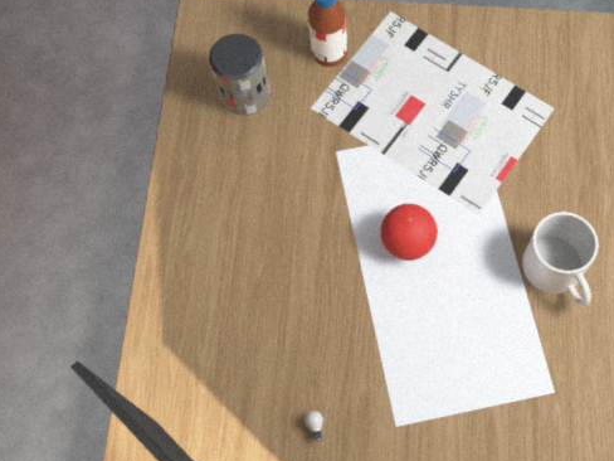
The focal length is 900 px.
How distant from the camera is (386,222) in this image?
3.956 ft

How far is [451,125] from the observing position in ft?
4.328

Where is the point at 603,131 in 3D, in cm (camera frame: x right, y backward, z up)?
(43.7, -130.1, 14.6)

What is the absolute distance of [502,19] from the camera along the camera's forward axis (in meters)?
1.381

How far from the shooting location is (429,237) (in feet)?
3.919

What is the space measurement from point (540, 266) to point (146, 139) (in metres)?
1.425

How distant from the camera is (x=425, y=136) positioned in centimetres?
131.5

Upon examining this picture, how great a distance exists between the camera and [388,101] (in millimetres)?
1340

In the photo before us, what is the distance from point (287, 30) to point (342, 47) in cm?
10.9

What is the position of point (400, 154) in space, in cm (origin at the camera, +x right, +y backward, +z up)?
(13.6, -130.7, 11.1)

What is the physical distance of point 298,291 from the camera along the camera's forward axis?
124.1cm

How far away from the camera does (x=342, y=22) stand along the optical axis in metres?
1.280

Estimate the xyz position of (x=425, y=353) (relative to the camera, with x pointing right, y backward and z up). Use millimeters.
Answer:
(159, -1198, -164)

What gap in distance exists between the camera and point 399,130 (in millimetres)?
1321
